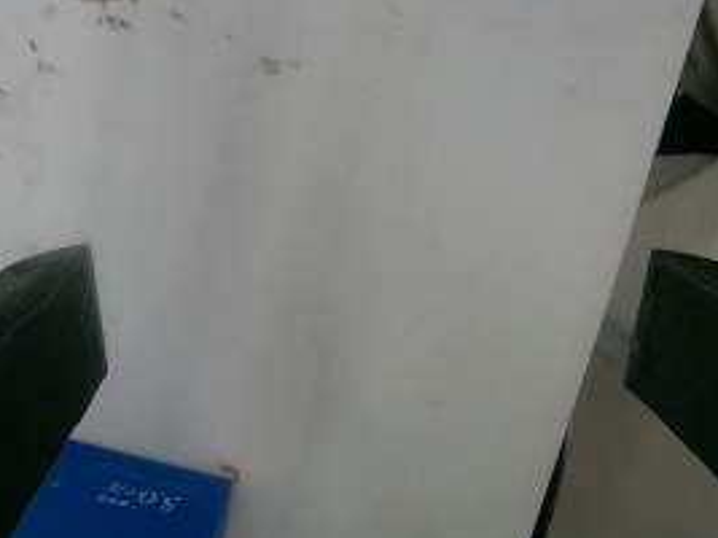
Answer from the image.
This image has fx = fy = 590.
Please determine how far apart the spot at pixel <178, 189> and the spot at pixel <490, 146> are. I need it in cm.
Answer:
13.3 centimetres
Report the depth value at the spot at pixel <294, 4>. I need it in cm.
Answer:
23.2 centimetres
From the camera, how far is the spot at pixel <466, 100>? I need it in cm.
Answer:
24.2 centimetres
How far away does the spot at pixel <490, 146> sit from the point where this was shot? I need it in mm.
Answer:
246 millimetres
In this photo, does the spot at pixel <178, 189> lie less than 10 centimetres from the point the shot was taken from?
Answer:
nope
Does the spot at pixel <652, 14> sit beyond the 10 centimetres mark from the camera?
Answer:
yep
